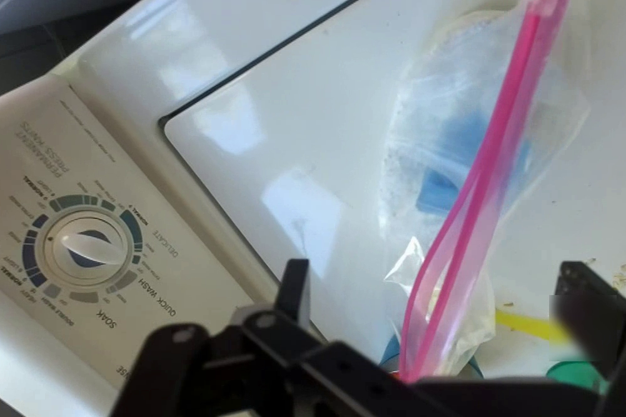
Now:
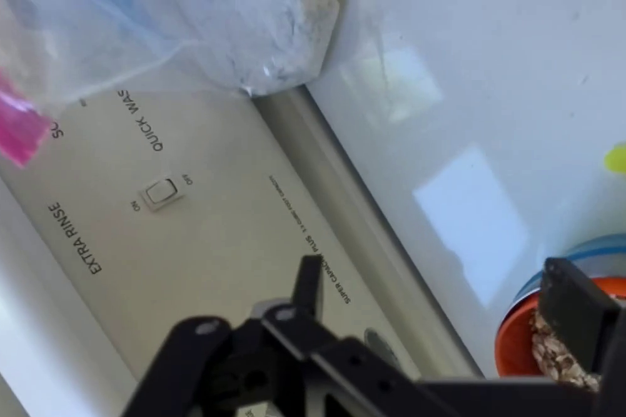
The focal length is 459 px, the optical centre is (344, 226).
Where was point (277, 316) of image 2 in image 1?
on the gripper
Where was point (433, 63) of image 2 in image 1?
[333, 246]
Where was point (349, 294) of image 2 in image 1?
hidden
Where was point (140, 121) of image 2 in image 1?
[159, 300]
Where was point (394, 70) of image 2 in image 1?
[310, 246]
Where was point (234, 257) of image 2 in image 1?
hidden
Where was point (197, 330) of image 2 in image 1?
on the gripper
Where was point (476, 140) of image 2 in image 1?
[356, 280]
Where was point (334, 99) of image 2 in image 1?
[270, 253]
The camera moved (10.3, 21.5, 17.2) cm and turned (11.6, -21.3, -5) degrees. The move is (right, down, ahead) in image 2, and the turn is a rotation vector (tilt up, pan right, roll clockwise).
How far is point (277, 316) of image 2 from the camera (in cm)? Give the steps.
In image 1: it moves with the camera, so can't triangulate
Estimated depth: about 11.6 cm
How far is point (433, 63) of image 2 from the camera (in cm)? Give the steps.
In image 1: (333, 246)
Lens distortion: small
Without the rotation = (333, 246) rotated by (-11.6, 21.3, 5) degrees = (507, 354)
Shift in y = 354 - 63 = 291 px
Pixels from centre = 354 - 226 = 128 px
Depth = (focal length * move down - pixels from centre * move ahead) / shift = (459 * 21.5 - 128 * 17.2) / 291 = (9868.5 - 2201.6) / 291 = 7666.9 / 291 = 26.3 cm
